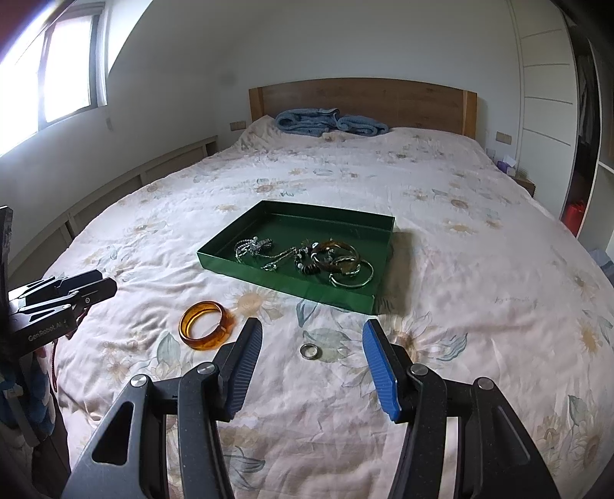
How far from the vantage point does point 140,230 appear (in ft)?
1.78

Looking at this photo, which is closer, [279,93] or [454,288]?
[454,288]

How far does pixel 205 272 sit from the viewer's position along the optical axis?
382 millimetres

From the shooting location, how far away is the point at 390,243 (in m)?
0.40

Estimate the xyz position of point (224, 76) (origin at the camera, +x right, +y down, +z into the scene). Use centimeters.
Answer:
(-80.7, -169.8, 156.1)

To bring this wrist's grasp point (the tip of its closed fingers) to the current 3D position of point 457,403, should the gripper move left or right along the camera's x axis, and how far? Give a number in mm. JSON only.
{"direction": "right", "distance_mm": 48}

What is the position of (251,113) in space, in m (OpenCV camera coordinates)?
(-0.529, -1.291, 1.719)

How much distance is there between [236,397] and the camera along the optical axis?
0.222ft

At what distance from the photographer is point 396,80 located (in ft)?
4.25

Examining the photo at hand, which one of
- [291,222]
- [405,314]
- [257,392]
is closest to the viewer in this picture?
[257,392]

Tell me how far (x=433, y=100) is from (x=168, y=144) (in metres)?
2.06

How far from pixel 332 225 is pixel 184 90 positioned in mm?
1968

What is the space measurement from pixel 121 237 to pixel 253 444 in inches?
26.11

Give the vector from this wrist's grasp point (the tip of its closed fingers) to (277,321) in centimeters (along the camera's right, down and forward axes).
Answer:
(-4.5, 3.9, 16.2)

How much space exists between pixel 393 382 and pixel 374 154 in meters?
1.13

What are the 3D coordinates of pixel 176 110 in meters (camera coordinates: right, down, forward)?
(-1.097, -1.216, 1.386)

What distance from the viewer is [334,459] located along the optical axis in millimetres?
158

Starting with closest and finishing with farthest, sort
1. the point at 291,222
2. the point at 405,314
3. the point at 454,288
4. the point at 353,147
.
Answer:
the point at 405,314 < the point at 454,288 < the point at 291,222 < the point at 353,147

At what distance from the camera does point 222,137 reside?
77.69 inches

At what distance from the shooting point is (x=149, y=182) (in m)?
1.35

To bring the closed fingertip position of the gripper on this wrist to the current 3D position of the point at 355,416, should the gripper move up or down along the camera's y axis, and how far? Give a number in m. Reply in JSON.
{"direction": "down", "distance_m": 0.112}

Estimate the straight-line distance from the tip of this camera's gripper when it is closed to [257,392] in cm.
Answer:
14.4

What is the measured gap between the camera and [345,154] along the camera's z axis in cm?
103.4

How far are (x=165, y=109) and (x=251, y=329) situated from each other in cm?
200.4

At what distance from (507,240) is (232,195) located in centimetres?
75.0

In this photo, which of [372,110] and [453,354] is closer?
[453,354]
